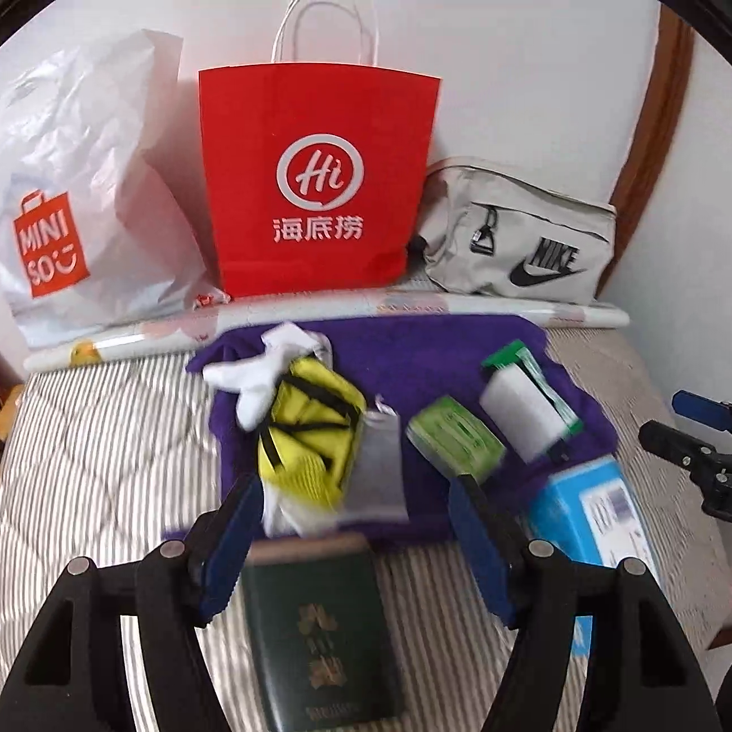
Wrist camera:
Operator: In terms of distance to the camera, which is greater: the red paper bag at (317, 181) or the yellow pouch at (312, 440)?
Robot: the red paper bag
Operator: How wide is the green tissue pack at (455, 437), so I know how far to open the claw? Spell it out.
Robot: three inches
Operator: Which of the two, the grey Nike pouch at (526, 248) or the dark green booklet at (323, 631), is further from the camera?
Robot: the grey Nike pouch
